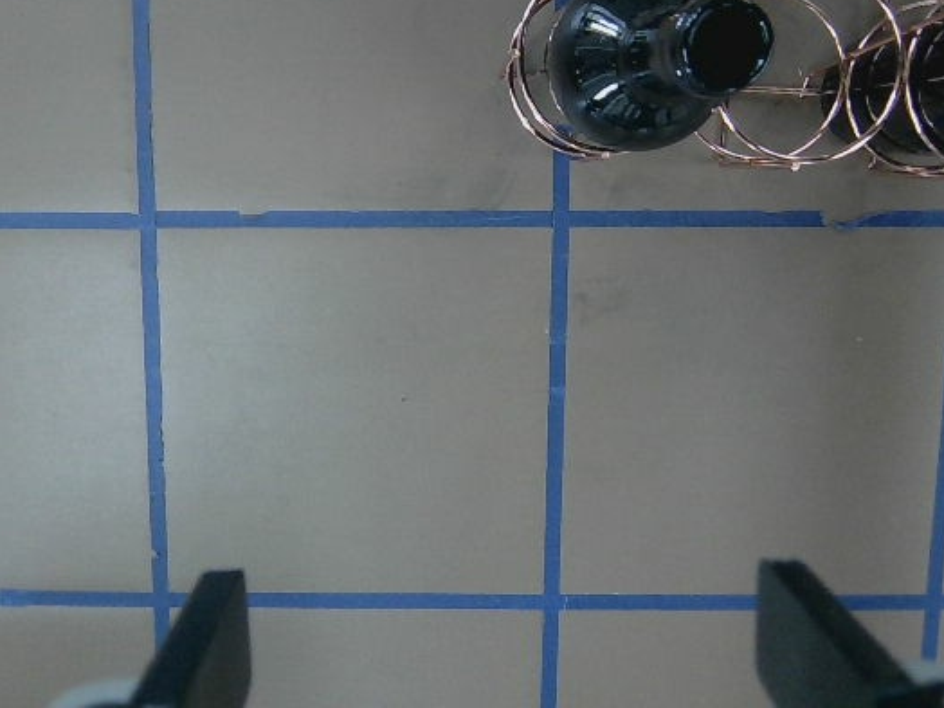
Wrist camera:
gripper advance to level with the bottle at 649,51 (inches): 5.3
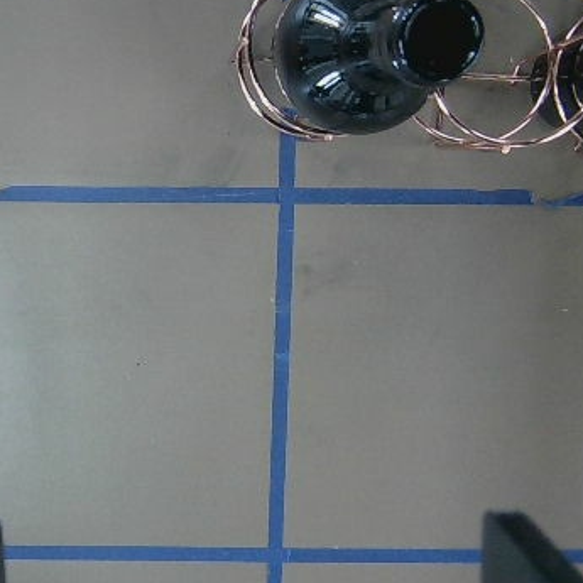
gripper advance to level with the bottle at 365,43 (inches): 5.3
